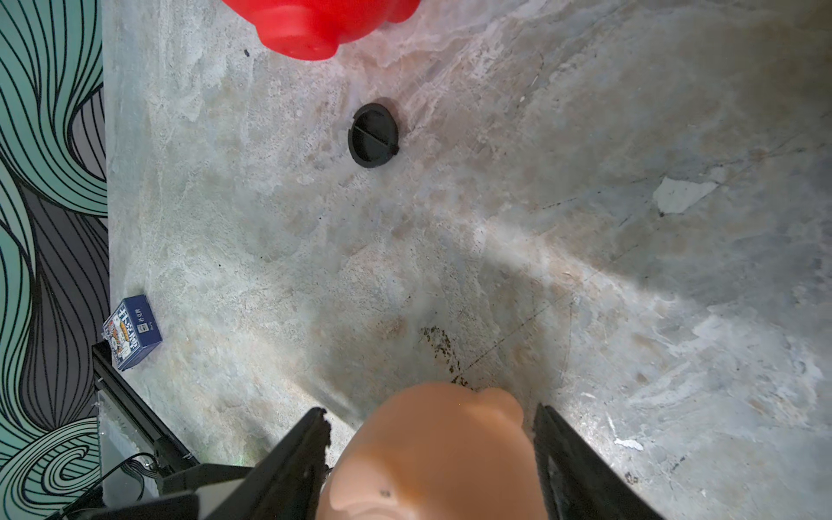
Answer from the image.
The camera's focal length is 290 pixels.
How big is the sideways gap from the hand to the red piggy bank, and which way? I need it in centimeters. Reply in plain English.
Relative to the jaws, the side-to-side position of the red piggy bank is 5.4 cm left.
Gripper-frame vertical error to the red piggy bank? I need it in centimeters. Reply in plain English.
On the wrist cam picture, the red piggy bank is away from where the fingers aim, vertically, by 11.4 cm up.
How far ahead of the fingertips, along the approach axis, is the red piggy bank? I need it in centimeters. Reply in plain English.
The forward offset of the red piggy bank from the gripper's fingertips along the gripper's axis is 9.0 cm.
